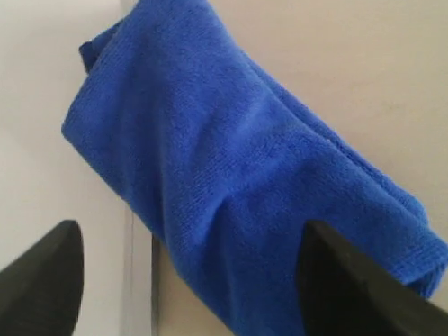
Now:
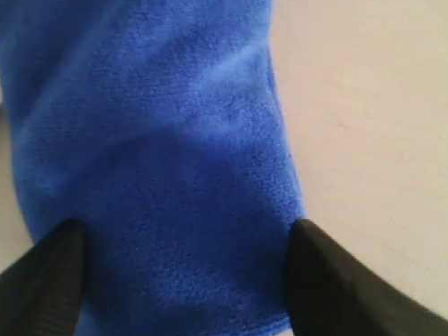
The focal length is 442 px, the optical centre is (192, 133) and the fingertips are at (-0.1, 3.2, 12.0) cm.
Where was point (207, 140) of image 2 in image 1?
[268, 176]
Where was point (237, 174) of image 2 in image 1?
[303, 186]
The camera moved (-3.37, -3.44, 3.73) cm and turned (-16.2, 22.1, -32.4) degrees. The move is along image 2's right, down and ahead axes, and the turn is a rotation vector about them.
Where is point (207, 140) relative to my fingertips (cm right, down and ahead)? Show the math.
Match in image 1: (268, 176)
Lens distortion: small
Without the rotation = (268, 176) rotated by (16.2, -22.1, 32.4) degrees = (103, 41)
Disparity in x = 103 - 207 = -104 px
Pixels from centre = 103 - 192 = -89 px
Depth = (focal length * move right - pixels from centre * move ahead) / disparity = (442 * (-3.37) - (-89) * 3.73) / (-104) = (-1489.54 - (-331.97)) / (-104) = -1157.57 / (-104) = 11.1 cm
Right of the camera = (x - centre x) * depth / focal length = (207 - 192) * 11.1 / 442 = 0.4 cm
Down from the camera = (y - centre y) * depth / focal length = (140 - 133) * 11.1 / 442 = 0.2 cm
Offset = (right, down, depth) - fingertips = (0.4, 0.2, 11.1) - (-0.1, 3.2, 12.0) = (0.5, -3.0, -0.9) cm
Would the fingertips close on that exact spot? no
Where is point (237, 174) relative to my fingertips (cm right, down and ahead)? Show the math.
Match in image 1: (303, 186)
Lens distortion: small
Without the rotation = (303, 186) rotated by (16.2, -22.1, 32.4) degrees = (128, 68)
Disparity in x = 128 - 237 = -109 px
Pixels from centre = 128 - 192 = -64 px
Depth = (focal length * move right - pixels from centre * move ahead) / disparity = (442 * (-3.37) - (-64) * 3.73) / (-109) = (-1489.54 - (-238.72)) / (-109) = -1250.82 / (-109) = 11.5 cm
Right of the camera = (x - centre x) * depth / focal length = (237 - 192) * 11.5 / 442 = 1.2 cm
Down from the camera = (y - centre y) * depth / focal length = (174 - 133) * 11.5 / 442 = 1.1 cm
Offset = (right, down, depth) - fingertips = (1.2, 1.1, 11.5) - (-0.1, 3.2, 12.0) = (1.3, -2.1, -0.5) cm
Would the fingertips close on that exact spot? no
